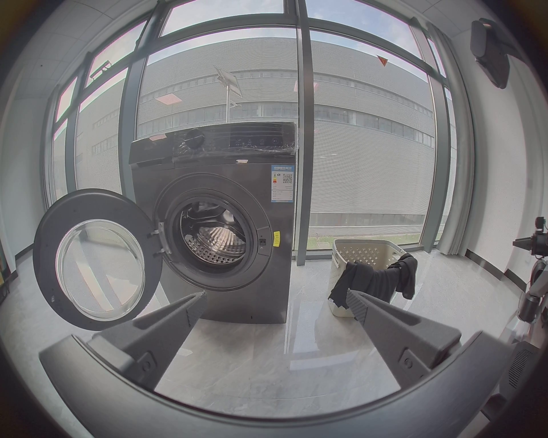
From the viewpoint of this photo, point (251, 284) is 20.9 in away.
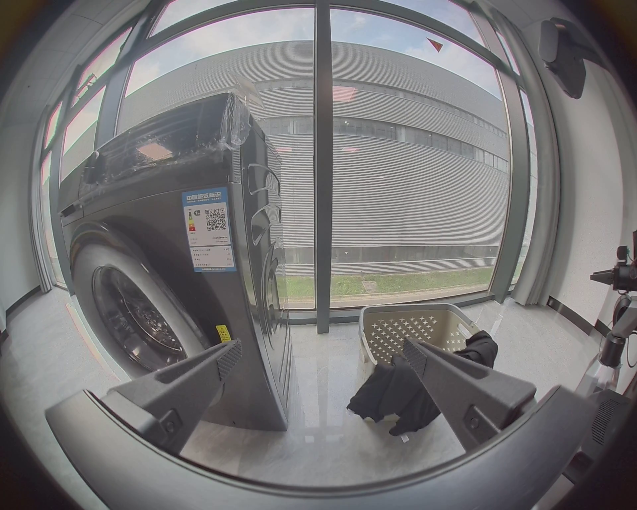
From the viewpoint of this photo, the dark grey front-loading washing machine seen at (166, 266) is 8.1 in away.
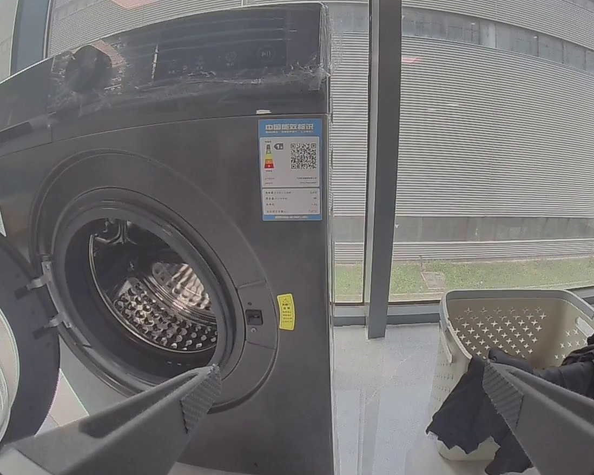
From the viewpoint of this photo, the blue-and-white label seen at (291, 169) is 11.4 in away.
